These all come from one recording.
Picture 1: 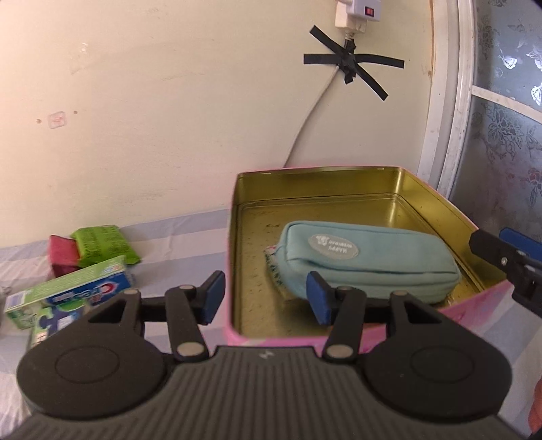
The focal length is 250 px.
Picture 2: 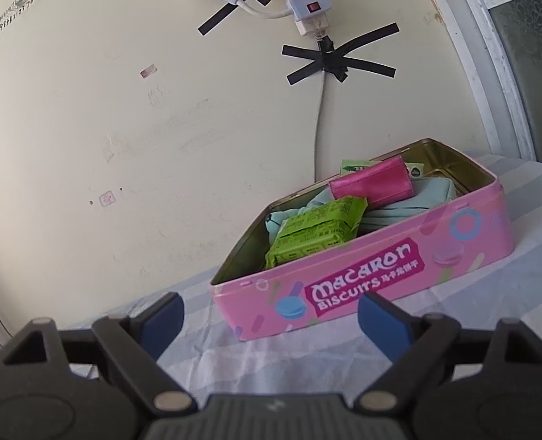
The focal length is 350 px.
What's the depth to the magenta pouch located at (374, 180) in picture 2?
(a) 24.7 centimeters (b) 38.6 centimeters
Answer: (b)
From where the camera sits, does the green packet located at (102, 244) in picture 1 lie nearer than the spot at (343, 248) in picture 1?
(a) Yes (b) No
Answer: (b)
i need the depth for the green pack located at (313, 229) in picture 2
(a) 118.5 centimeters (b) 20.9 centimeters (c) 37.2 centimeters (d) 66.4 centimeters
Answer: (c)
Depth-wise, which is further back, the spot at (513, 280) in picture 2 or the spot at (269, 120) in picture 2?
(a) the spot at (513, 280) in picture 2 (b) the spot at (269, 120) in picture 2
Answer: (b)
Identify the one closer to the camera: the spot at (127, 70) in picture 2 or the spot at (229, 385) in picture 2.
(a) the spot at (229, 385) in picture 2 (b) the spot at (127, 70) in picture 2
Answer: (a)
